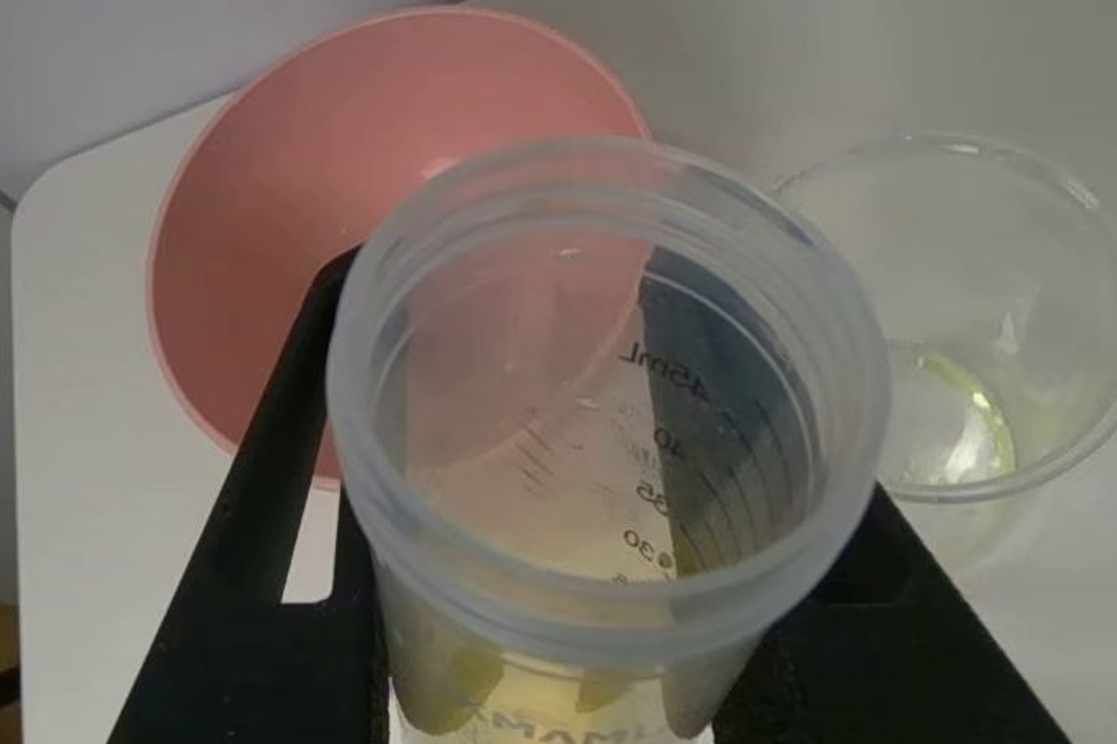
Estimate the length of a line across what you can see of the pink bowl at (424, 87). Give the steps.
True size ~ 14.4 cm
Opposite edges: (153, 332), (554, 31)
Size in the image = sqrt((554 - 153)**2 + (332 - 31)**2) = 501 px
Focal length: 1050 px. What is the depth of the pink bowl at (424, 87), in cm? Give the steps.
Depth = focal length * true size / size in the image = 1050 * 14.4 / 501 = 30.2 cm
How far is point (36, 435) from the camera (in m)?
0.398
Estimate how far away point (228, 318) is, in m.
0.328
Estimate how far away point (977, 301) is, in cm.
31.1
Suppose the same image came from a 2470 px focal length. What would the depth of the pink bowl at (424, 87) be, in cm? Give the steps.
Depth = focal length * true size / size in the image = 2470 * 14.4 / 501 = 71.0 cm
